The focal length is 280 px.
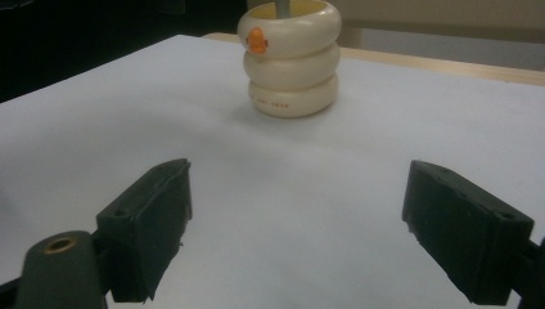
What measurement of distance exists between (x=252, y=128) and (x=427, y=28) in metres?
1.557

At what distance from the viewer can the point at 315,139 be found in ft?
0.893

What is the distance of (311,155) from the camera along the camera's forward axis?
256mm

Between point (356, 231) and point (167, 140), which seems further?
point (167, 140)

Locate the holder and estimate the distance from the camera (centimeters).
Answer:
(292,58), 26.3 centimeters

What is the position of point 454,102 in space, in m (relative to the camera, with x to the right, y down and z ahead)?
(0.197, -0.056, 0.300)

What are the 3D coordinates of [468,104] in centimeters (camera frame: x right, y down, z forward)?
(20.8, -5.2, 29.3)

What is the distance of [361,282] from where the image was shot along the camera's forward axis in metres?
0.163

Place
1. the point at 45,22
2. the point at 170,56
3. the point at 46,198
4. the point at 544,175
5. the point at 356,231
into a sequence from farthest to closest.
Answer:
the point at 45,22 → the point at 170,56 → the point at 46,198 → the point at 544,175 → the point at 356,231

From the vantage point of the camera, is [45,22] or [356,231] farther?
[45,22]

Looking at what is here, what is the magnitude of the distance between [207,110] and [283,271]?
0.738 ft

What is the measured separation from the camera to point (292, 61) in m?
0.263

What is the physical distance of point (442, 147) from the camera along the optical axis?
247 mm

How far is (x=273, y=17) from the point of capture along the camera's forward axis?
308mm

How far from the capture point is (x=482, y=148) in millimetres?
240

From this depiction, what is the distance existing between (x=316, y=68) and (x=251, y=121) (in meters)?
0.090

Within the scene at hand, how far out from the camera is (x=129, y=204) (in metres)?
0.065

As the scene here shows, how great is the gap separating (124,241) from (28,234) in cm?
22.3
